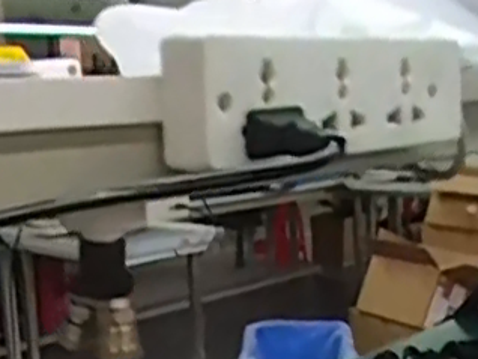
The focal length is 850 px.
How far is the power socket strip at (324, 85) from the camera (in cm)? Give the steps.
Edges: (162, 102), (461, 102)
Physical size ≈ 12.9 cm
Size in pixels = 461 - 162 = 299 px
Distance = focal length * physical size / size in pixels = 850 * 12.9 / 299 = 36.7 cm
